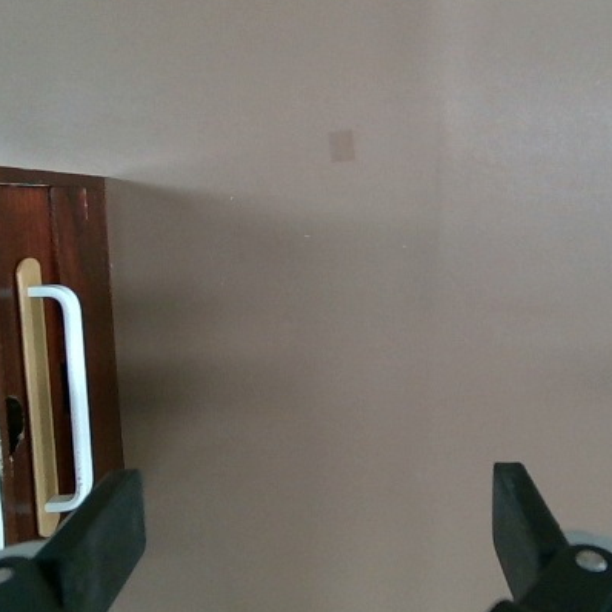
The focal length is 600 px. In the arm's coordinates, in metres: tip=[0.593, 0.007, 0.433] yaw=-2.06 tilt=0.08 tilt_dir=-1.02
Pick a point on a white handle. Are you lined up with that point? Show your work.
White handle: at (68, 300)
Spot straight below the gripper: (326, 266)
Error right in the picture ≈ -0.184 m
Error up in the picture ≈ -0.003 m
Picture right, in the arm's axes = (cos(yaw), sin(yaw)) = (cos(-2.06), sin(-2.06)) = (-0.470, -0.883)
Picture up, in the arm's axes = (-sin(yaw), cos(yaw)) = (0.883, -0.470)
Move = error right * picture right + error up * picture up = -0.184 * (-0.470, -0.883) + (-0.003) * (0.883, -0.470) = (0.084, 0.164) m
New position = tip + move = (0.593, 0.007) + (0.084, 0.164) = (0.677, 0.171) m
Length of the move = sqrt(0.084^2 + 0.164^2) = 0.184 m
Lined up (within 0.02 m)? 0.184 >= 0.02, so no
